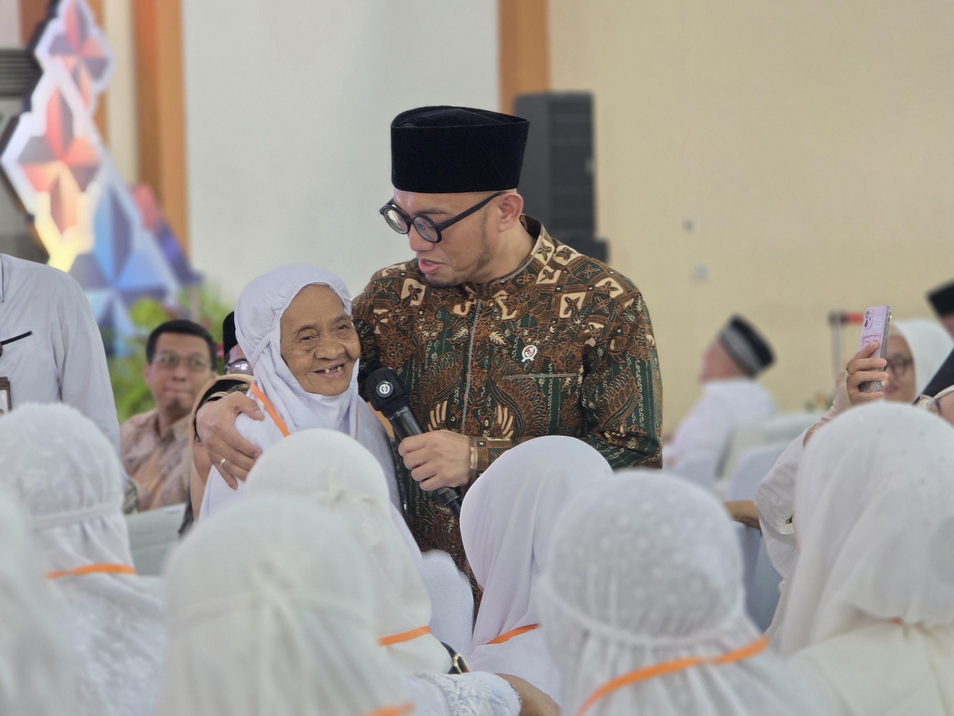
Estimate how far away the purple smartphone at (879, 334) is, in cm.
545.0
